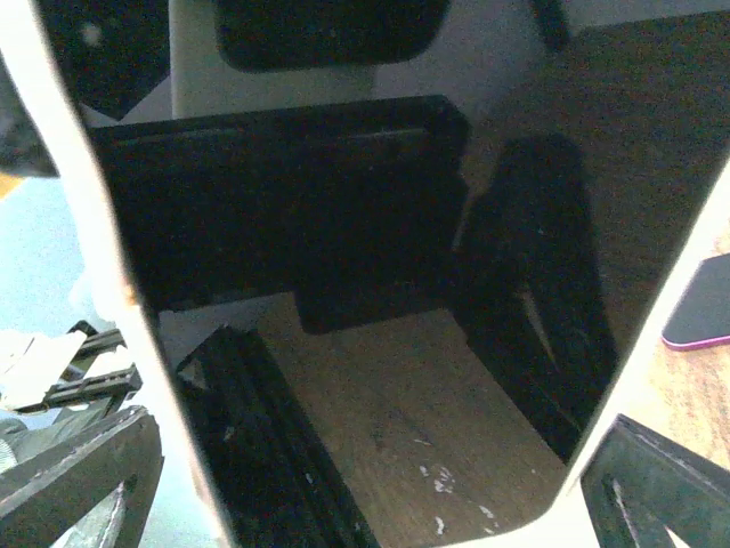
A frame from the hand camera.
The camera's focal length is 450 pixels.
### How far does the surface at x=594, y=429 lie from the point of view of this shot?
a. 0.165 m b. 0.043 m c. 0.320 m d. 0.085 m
d.

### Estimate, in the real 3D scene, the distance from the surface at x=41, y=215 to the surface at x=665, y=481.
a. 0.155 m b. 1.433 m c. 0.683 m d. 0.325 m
b.

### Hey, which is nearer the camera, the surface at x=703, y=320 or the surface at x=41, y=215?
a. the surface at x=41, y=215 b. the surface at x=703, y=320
b.

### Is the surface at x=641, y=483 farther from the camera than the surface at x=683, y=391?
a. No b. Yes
a.

